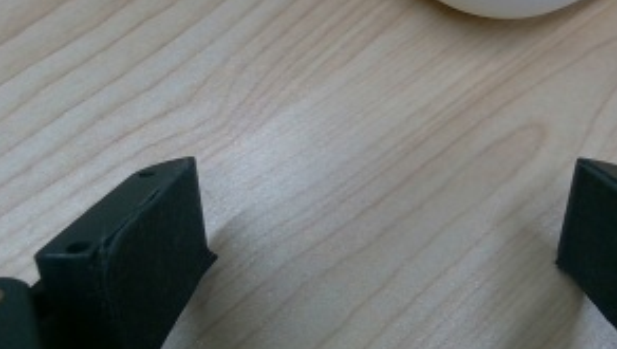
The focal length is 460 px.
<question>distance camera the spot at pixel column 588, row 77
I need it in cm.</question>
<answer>Around 12.5 cm</answer>
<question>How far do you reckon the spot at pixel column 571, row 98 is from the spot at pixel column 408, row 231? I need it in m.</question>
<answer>Around 0.062 m</answer>
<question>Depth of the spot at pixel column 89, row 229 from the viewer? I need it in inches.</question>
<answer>Around 2.8 in</answer>
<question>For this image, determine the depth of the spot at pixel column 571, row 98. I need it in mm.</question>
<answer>Around 123 mm</answer>
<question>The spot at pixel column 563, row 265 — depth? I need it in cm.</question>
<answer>Around 10.1 cm</answer>
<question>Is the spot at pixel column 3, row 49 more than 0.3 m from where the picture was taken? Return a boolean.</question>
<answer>False</answer>
